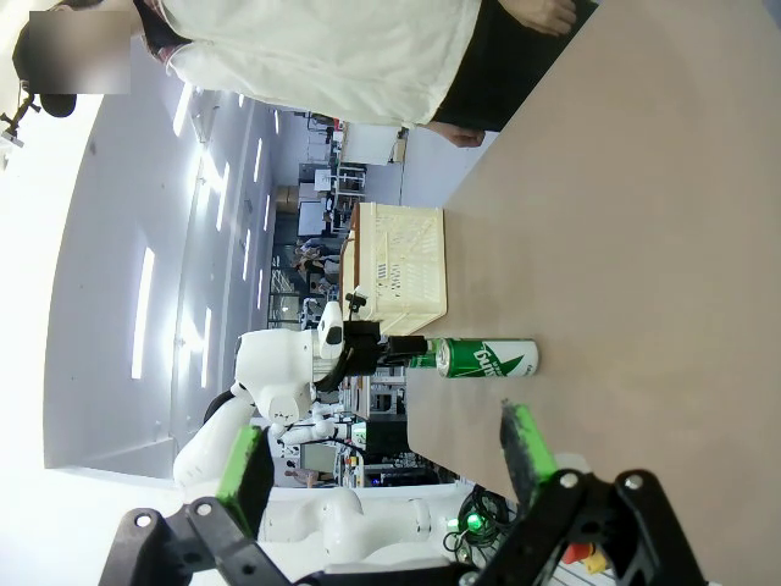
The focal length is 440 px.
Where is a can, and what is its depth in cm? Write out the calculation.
Pixel: (472, 359)
Edges: (487, 340), (487, 376)
Size in the image = 376 - 340 = 36 px
Actual size: about 4.9 cm
Depth = focal length * actual size / size in the image = 440 * 4.9 / 36 = 59.9 cm
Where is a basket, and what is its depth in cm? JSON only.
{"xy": [394, 249], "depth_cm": 95.7}
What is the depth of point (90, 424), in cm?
210.9
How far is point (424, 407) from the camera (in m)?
1.102
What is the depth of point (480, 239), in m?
0.800
